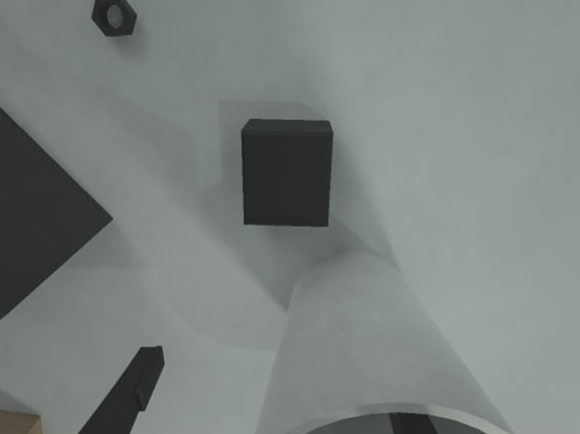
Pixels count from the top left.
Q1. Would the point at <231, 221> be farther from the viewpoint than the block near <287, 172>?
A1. Yes

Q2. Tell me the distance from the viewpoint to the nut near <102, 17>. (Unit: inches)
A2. 6.0 in, roughly.

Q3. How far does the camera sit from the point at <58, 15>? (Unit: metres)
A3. Looks like 0.158 m.

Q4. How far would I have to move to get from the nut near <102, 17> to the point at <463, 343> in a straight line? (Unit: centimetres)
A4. Approximately 21.4 cm.

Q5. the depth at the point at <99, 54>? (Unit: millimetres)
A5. Somewhere near 162 mm.

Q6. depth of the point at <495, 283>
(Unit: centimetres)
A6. It's about 19.5 cm away.

